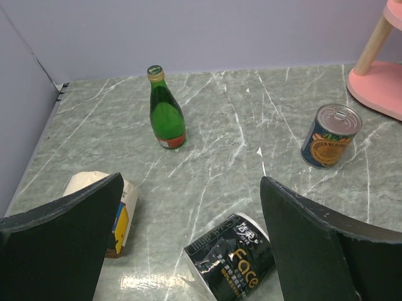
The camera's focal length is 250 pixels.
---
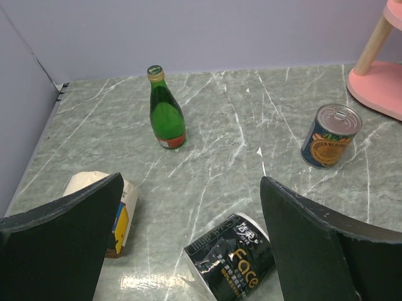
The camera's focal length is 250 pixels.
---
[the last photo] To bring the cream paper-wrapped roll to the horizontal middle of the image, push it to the right.
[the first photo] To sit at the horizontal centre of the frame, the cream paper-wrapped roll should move right.
